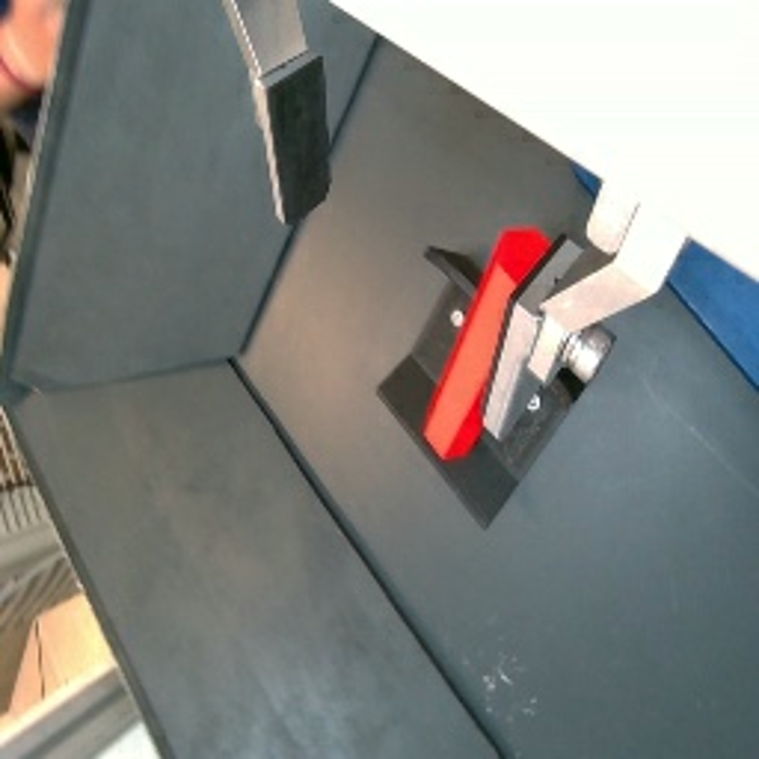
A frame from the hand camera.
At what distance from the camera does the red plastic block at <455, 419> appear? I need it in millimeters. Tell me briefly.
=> I'd say 324 mm.
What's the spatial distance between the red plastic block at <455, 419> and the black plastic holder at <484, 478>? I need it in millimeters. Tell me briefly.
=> Close to 59 mm.
